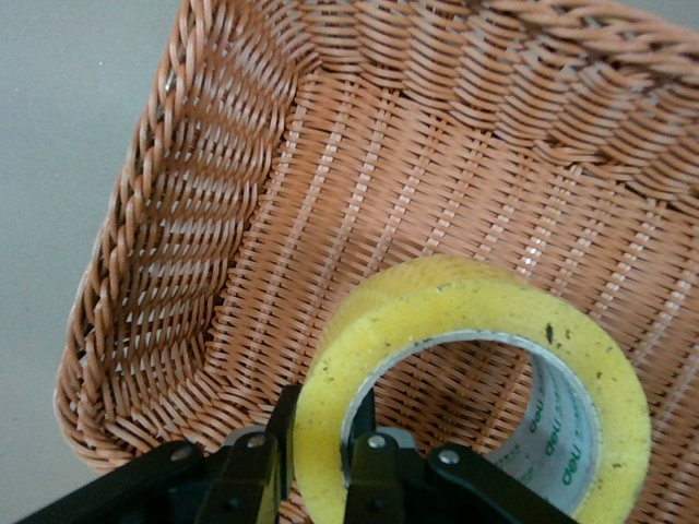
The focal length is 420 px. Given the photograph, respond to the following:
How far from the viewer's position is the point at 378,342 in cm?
12.2

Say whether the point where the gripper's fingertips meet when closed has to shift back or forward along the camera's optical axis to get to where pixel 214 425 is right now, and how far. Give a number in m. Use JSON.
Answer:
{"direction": "forward", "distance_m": 0.041}

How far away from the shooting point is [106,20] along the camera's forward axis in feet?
0.749

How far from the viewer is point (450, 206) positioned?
21.0cm

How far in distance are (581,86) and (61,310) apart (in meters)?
0.287

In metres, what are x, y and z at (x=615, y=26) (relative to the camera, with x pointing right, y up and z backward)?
(0.090, 0.082, -0.144)

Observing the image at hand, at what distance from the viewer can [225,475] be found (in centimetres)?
10.2

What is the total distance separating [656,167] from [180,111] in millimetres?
202

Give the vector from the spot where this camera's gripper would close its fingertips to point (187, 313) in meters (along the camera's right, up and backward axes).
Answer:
(-0.074, 0.038, -0.050)

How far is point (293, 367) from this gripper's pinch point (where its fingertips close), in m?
0.065

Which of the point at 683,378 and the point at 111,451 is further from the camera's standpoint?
the point at 683,378

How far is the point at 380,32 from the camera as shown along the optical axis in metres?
0.182

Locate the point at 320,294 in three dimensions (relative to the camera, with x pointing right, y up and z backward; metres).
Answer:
(-0.017, -0.014, -0.221)

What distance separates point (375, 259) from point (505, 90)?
9.7cm

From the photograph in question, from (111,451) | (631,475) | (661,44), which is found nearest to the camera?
(631,475)

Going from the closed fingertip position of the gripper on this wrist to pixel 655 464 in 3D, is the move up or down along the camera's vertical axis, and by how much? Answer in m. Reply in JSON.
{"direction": "down", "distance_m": 0.034}

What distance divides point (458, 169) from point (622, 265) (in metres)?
0.091

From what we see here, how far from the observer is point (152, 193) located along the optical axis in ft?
0.565

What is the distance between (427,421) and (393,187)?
0.122 m

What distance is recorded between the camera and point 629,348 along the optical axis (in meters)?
0.204

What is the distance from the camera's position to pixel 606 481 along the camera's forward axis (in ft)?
0.410

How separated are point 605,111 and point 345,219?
12.2 centimetres

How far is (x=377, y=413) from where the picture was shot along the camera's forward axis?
221 mm

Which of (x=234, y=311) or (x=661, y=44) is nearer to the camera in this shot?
(x=661, y=44)

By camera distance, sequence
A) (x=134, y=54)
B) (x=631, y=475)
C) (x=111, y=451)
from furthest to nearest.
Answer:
(x=134, y=54)
(x=111, y=451)
(x=631, y=475)

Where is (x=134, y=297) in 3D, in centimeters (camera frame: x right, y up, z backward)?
(-9.5, -1.3, -18.3)
